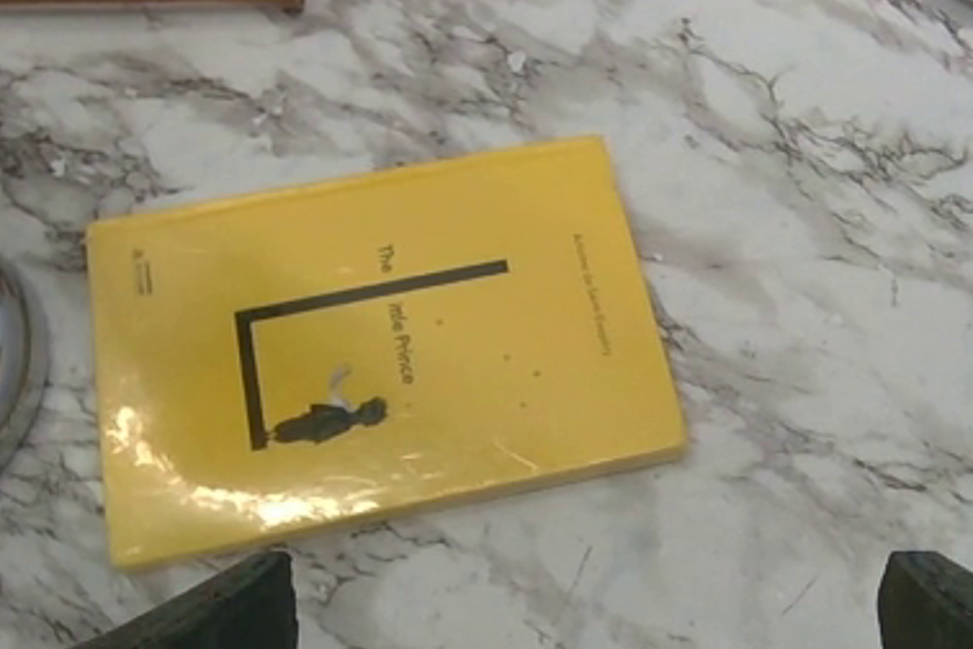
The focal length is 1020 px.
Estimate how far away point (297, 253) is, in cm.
40.9
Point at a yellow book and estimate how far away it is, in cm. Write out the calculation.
Location: (387, 351)
Endpoints: (97, 399), (648, 293)
Apparent span = √((648 − 97)² + (399 − 293)²) = 561 px
Real span ≈ 21.7 cm
Depth = focal length × real span / apparent span = 1020 × 21.7 / 561 = 39.5 cm
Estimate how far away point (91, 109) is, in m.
0.445
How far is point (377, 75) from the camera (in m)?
0.460
